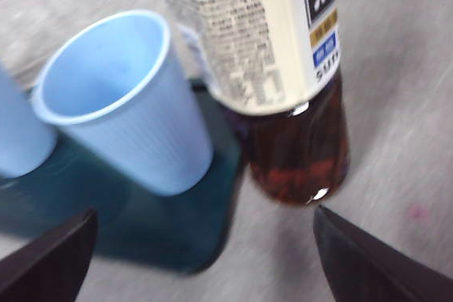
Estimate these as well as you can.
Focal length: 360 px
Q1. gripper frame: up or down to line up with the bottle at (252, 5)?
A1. up

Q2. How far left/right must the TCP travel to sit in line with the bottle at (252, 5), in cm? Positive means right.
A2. 1.4

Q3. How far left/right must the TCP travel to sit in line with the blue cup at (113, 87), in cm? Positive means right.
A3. -6.6

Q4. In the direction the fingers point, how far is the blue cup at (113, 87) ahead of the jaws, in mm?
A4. 144

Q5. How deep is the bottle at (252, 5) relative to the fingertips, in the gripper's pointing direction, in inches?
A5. 0.7

